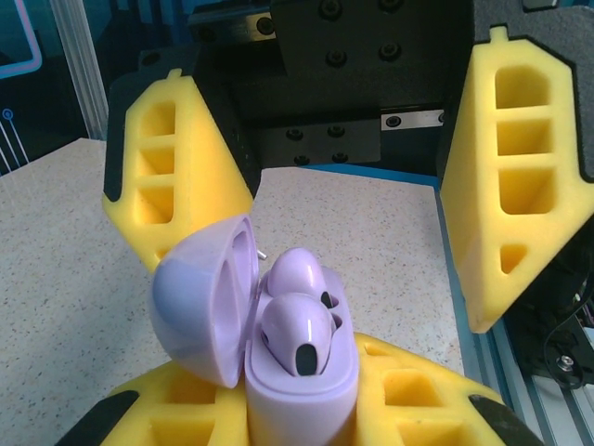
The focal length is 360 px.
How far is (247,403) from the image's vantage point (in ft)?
0.199

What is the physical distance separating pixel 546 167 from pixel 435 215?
0.492 m

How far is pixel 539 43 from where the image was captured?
0.257 ft

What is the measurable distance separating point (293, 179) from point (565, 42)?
0.548 m

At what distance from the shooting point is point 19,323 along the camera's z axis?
34.8 centimetres

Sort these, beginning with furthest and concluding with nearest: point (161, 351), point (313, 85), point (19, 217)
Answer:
point (19, 217) → point (161, 351) → point (313, 85)

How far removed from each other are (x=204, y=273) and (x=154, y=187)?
0.138ft

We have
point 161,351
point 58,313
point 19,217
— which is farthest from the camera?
point 19,217

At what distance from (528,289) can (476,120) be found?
363 mm

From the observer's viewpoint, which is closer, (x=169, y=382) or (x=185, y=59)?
(x=169, y=382)

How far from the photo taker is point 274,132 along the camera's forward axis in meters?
0.137

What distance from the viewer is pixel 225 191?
11.3cm

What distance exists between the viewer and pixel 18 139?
2.023 ft

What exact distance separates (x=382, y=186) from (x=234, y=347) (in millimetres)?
576

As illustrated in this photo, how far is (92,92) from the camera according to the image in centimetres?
72.3

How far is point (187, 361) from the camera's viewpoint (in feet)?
0.192

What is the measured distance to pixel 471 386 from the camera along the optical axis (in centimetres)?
6.4

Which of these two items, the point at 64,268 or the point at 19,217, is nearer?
the point at 64,268

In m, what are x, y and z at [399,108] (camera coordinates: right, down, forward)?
(0.037, -0.041, 0.129)

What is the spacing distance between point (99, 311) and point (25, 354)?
0.221 ft

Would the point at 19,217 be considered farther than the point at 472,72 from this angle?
Yes

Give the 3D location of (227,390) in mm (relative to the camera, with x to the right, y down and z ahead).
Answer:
(-12, 30, 63)

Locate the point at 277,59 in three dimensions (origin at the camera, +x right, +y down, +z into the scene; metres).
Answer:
(-0.006, -0.055, 0.122)
